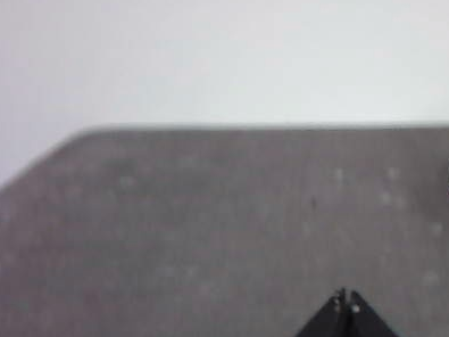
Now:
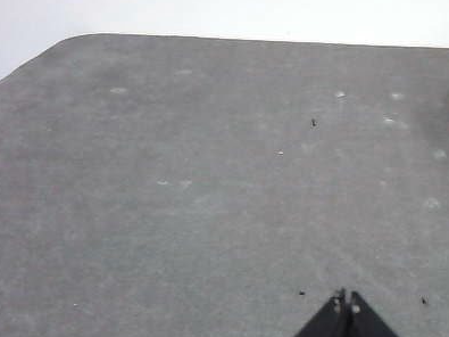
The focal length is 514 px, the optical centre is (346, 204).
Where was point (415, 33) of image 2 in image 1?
[407, 112]
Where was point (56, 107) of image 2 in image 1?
[67, 200]
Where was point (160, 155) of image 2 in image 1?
[167, 243]
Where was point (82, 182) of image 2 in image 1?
[92, 274]
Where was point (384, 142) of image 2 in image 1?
[382, 219]
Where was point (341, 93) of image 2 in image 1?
[340, 174]
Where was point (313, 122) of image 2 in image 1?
[313, 203]
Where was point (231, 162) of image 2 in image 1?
[235, 246]
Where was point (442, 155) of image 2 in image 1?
[440, 229]
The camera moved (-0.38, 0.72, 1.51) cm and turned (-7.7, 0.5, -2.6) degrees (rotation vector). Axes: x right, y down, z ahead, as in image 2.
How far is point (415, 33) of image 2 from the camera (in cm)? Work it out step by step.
Match in image 1: (407, 112)
Lens distortion: small
With the camera's turn undone = (407, 112) rotated by (7.7, -0.5, 2.6) degrees = (410, 42)
Disparity in y = 42 - 33 = 9 px, too small to triangulate
Estimated depth ≈ 74.8 cm
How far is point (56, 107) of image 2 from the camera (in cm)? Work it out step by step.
Match in image 1: (67, 200)
Lens distortion: small
With the camera's turn undone = (67, 200) rotated by (7.7, -0.5, 2.6) degrees = (60, 117)
Disparity in y = 117 - 107 = 10 px
Pixels from centre = 117 - 204 = -87 px
Depth = (focal length * move down - pixels from centre * move ahead) / disparity = (514 * 0.72 - (-87) * 1.51) / 10 = (370.08 - (-131.37)) / 10 = 501.45 / 10 = 50.1 cm
